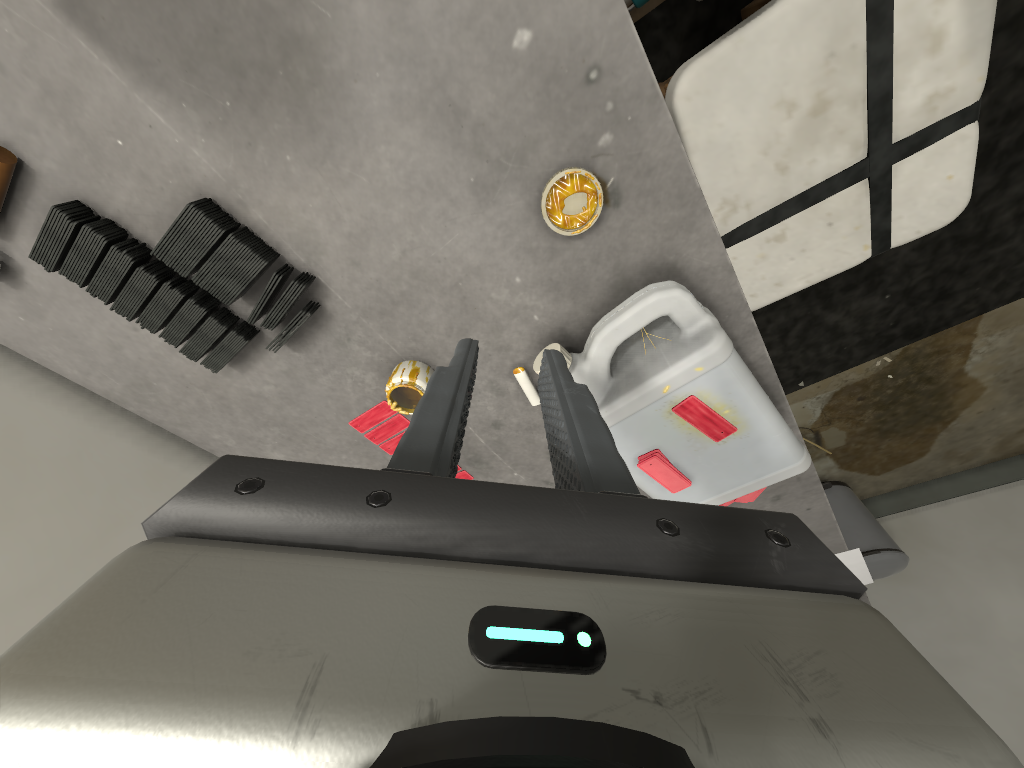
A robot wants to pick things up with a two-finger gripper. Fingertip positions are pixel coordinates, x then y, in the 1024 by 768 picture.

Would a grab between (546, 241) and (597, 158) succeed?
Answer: Yes

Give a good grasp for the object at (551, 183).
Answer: [[533, 223], [611, 175]]

